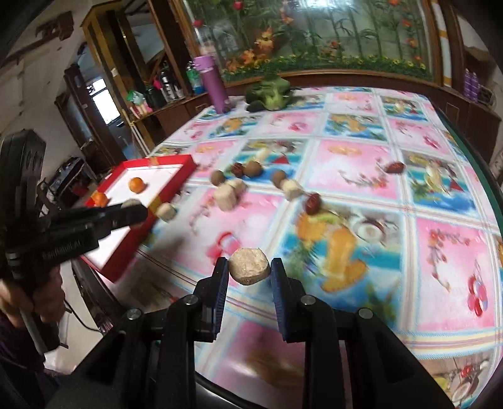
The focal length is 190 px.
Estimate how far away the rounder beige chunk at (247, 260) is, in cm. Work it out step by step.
True span ≈ 2.4 cm
Opposite edges: (246, 247), (250, 285)
Apparent span = √((250 − 246)² + (285 − 247)²) = 38 px
Distance = focal length × true span ÷ apparent span = 190 × 2.4 ÷ 38 = 12.0 cm
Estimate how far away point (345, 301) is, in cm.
13.0
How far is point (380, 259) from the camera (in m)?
0.14
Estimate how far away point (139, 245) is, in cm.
24.4
